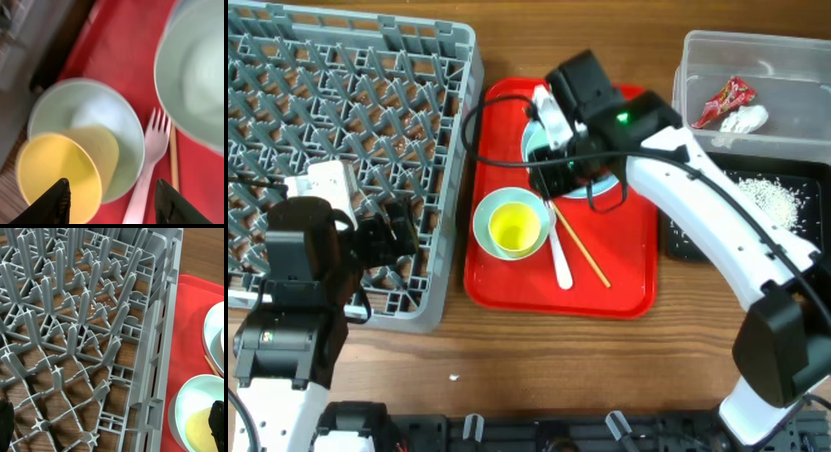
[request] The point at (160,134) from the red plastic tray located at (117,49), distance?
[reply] around 9.9 cm
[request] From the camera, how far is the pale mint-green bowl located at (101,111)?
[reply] around 23.2 cm
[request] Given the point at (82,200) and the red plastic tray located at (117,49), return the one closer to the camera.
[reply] the point at (82,200)
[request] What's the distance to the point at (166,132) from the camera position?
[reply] around 21.2 cm
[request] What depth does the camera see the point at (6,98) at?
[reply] around 21.7 cm
